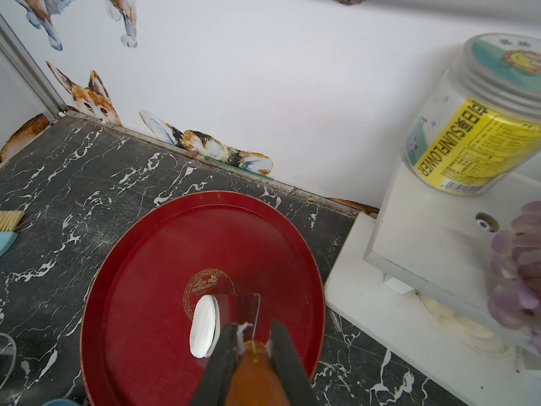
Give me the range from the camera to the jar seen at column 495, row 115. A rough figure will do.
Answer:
~16 cm
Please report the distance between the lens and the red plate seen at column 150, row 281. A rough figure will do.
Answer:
~32 cm
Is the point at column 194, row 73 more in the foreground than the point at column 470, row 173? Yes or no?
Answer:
no
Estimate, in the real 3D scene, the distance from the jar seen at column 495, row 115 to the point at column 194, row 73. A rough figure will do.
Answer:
~35 cm
